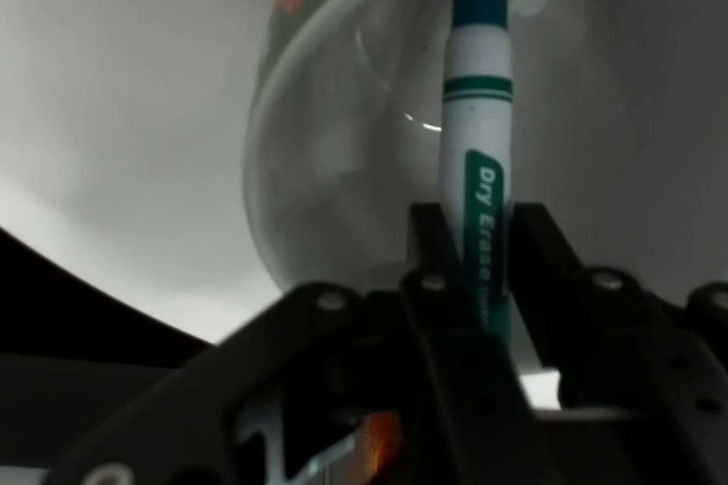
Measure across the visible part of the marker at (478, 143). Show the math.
Actual size ≈ 1.7 cm
Edges: (441, 143), (511, 144)
Size in pixels = √((511 − 441)² + (144 − 143)²) = 70 px
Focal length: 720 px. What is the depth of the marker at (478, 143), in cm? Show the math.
Distance from the camera = focal length × actual size ÷ size in pixels = 720 × 1.7 ÷ 70 = 17.5 cm
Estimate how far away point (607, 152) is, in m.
0.21
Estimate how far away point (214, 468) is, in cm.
8.5
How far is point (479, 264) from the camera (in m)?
0.16
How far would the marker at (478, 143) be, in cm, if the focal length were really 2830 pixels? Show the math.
Distance from the camera = focal length × actual size ÷ size in pixels = 2830 × 1.7 ÷ 70 = 68.7 cm
